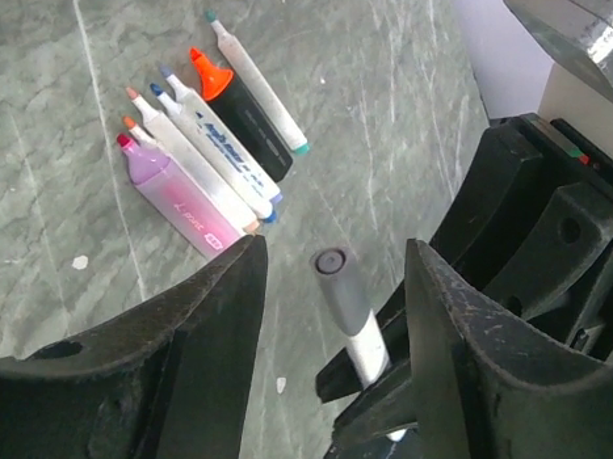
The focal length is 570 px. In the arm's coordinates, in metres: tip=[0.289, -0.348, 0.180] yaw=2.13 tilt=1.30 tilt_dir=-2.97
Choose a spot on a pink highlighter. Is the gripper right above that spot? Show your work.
Pink highlighter: at (160, 180)
Where the gripper would land: (34, 268)
Offset right in the image: about 0.048 m
Offset up in the image: about 0.047 m
Image right, in the arm's axes = (cos(yaw), sin(yaw)) = (cos(2.13), sin(2.13)) = (-0.531, 0.848)
Image up, in the arm's axes = (-sin(yaw), cos(yaw)) = (-0.848, -0.531)
Move = offset right * image right + offset up * image up = 0.048 * (-0.531, 0.848) + 0.047 * (-0.848, -0.531) = (-0.065, 0.016) m
Target = tip + move = (0.289, -0.348) + (-0.065, 0.016) = (0.224, -0.332) m
Distance to move = sqrt((-0.065)^2 + 0.016^2) = 0.067 m
Lined up (within 0.02 m)? 0.067 >= 0.02, so no
